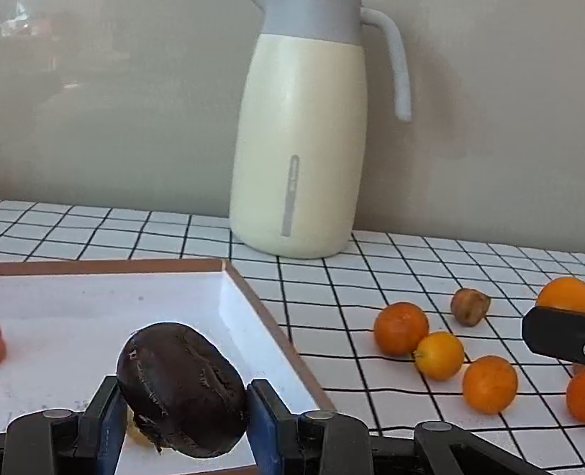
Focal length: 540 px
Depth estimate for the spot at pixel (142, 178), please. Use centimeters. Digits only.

63.9

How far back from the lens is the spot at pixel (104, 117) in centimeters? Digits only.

61.0

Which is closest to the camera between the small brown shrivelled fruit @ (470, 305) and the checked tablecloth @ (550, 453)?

checked tablecloth

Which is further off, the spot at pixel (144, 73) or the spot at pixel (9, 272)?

spot at pixel (144, 73)

